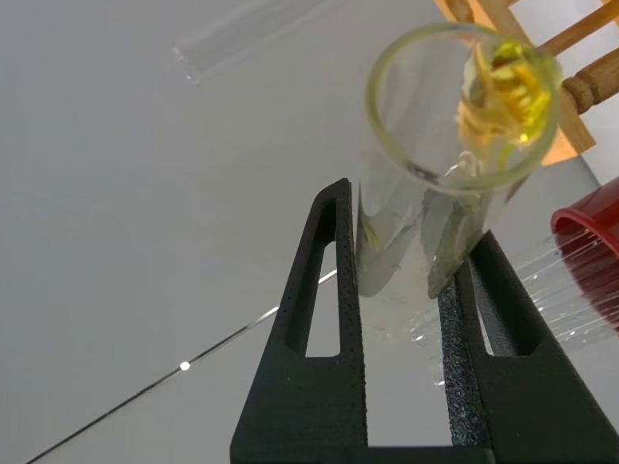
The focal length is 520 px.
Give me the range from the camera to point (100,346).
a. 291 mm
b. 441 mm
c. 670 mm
b
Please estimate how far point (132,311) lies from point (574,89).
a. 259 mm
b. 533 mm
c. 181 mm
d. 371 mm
d
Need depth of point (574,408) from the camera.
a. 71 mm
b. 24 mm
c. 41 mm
a
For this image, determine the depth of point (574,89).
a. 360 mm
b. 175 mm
b
